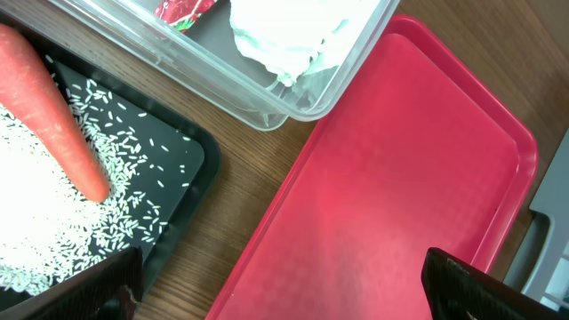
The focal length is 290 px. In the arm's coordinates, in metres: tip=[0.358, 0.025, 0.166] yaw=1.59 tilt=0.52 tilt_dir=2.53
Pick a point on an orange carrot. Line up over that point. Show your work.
Orange carrot: pixel (32, 99)
Going straight down, the gripper lands at: (221, 189)
Gap right in the picture ≈ -0.127 m
Gap up in the picture ≈ 0.069 m
Picture right, in the arm's axes = (cos(yaw), sin(yaw)) = (cos(1.59), sin(1.59)) = (-0.019, 1.000)
Picture up, in the arm's axes = (-sin(yaw), cos(yaw)) = (-1.000, -0.019)
Move = gap right · picture right + gap up · picture up = -0.127 · (-0.019, 1.000) + 0.069 · (-1.000, -0.019) = (-0.067, -0.128) m
Goal = tip + move = (0.358, 0.025) + (-0.067, -0.128) = (0.291, -0.103) m
Distance to move = √((-0.067)² + (-0.128)²) = 0.144 m
Lined up to begin with (within 0.02 m)? 0.144 ≥ 0.02, so no
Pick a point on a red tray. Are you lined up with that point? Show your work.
Red tray: pixel (410, 178)
Going straight down, the gripper lands at: (221, 189)
Gap right in the picture ≈ 0.210 m
Gap up in the picture ≈ 0.004 m
Picture right, in the arm's axes = (cos(yaw), sin(yaw)) = (cos(1.59), sin(1.59)) = (-0.019, 1.000)
Picture up, in the arm's axes = (-sin(yaw), cos(yaw)) = (-1.000, -0.019)
Move = gap right · picture right + gap up · picture up = 0.210 · (-0.019, 1.000) + 0.004 · (-1.000, -0.019) = (-0.008, 0.210) m
Goal = tip + move = (0.358, 0.025) + (-0.008, 0.210) = (0.350, 0.235) m
Distance to move = √((-0.008)² + 0.210²) = 0.210 m
Lined up (within 0.02 m)? 0.210 ≥ 0.02, so no
